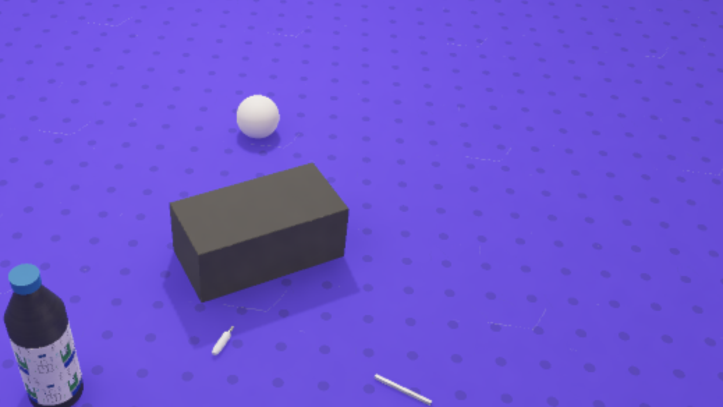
Prompt: Which is closer to the camera if you compare the box at x=258, y=230 and the ball at x=258, y=116?
Response: The box

Prompt: How far away from the viewer does pixel x=298, y=169 sit?
Response: 1110 mm

Prompt: Is pixel x=438, y=338 or is pixel x=270, y=126 the farther one from the camera?
Response: Pixel x=270, y=126

Prompt: Where along the depth axis is pixel x=173, y=206, counting from the camera?
Response: 1033 mm

Prompt: How far is pixel x=223, y=233 from me, looking through this camera?
Response: 1005 mm

